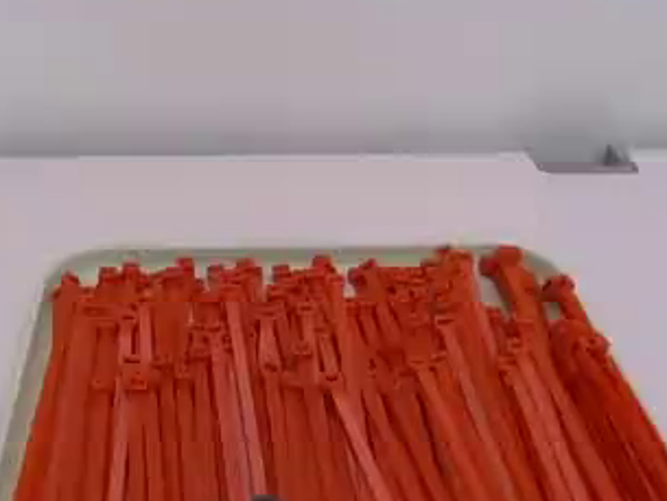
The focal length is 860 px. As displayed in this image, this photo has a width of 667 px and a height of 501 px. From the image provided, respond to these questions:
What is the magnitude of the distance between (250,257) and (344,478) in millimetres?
154

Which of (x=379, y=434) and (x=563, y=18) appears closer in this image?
(x=379, y=434)

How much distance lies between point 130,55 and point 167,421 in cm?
28.1

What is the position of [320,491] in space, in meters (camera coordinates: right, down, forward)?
(-0.006, 0.089, 0.320)

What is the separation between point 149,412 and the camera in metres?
0.343

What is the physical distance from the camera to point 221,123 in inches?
22.44

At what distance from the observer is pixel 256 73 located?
1.822 ft

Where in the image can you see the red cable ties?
(394, 453)

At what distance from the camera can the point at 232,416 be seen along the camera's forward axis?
13.62 inches

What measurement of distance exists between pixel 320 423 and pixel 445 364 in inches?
2.52

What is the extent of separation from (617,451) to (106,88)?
1.225ft

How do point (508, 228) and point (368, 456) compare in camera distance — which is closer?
point (368, 456)

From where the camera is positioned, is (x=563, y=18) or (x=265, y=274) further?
(x=563, y=18)

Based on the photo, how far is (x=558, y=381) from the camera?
372 mm

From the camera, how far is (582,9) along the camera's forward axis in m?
0.568

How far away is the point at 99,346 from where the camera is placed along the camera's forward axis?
0.375m

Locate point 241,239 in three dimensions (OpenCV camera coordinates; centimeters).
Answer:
(-5.2, -0.6, 47.4)

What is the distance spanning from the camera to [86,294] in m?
0.408
